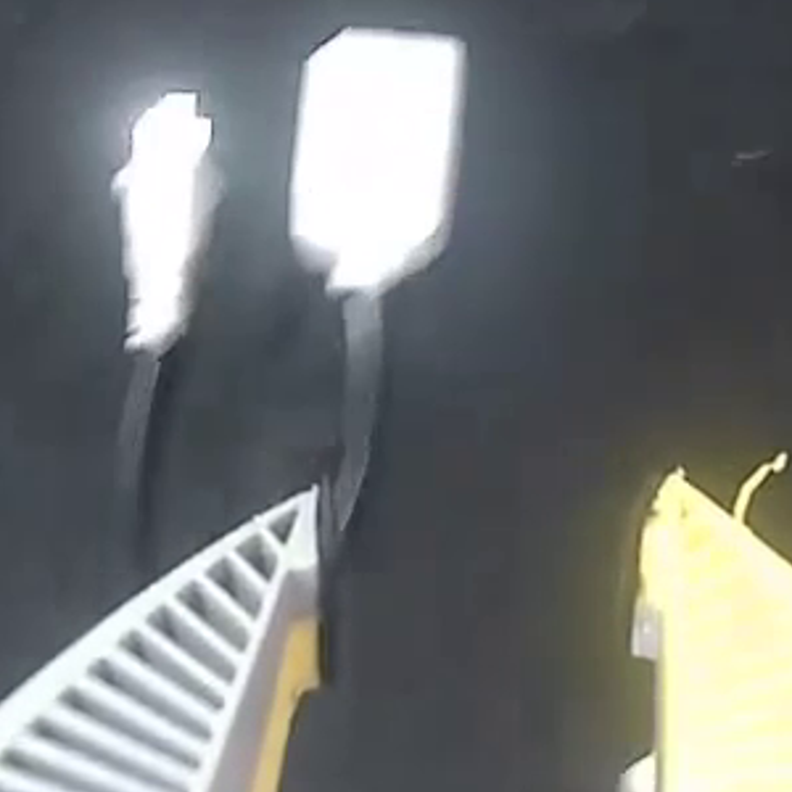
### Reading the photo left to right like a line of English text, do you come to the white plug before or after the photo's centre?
Before

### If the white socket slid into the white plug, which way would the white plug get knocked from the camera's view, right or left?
Left

